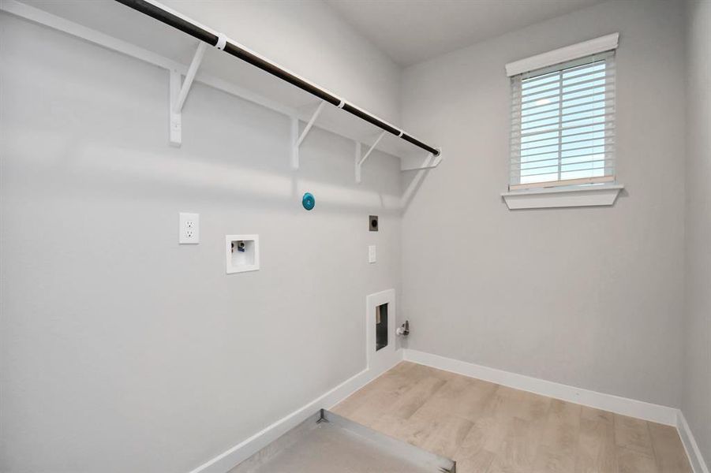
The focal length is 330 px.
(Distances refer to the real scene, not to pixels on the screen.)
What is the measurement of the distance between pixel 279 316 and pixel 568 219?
6.07 feet

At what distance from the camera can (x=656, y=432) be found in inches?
68.8

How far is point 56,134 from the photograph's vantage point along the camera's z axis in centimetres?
100

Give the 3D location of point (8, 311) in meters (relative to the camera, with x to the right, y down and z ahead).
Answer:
(-0.98, 0.21, 0.93)

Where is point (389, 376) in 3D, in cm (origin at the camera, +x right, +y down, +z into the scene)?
(25, 104, 244)

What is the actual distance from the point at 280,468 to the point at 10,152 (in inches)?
59.3

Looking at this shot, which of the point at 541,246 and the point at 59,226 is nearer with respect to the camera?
the point at 59,226

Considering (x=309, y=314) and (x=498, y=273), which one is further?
(x=498, y=273)

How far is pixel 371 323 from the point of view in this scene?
7.79ft

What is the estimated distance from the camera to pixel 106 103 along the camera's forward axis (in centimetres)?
111

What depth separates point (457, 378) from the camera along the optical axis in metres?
2.40

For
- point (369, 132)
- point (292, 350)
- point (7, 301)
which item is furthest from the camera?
point (369, 132)

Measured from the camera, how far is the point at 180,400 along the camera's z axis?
1.30 metres

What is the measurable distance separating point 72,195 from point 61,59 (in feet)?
1.38

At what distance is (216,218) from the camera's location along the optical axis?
1.42 metres

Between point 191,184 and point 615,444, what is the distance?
2364 millimetres

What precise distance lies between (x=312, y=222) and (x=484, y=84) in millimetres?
1624

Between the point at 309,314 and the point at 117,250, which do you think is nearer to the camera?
the point at 117,250

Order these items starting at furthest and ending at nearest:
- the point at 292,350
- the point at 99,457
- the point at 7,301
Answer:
the point at 292,350, the point at 99,457, the point at 7,301

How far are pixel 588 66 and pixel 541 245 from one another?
113 centimetres

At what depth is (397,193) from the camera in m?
2.72

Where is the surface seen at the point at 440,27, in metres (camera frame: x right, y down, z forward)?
(0.57, -1.41, 2.21)

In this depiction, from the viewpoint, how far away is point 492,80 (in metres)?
2.34
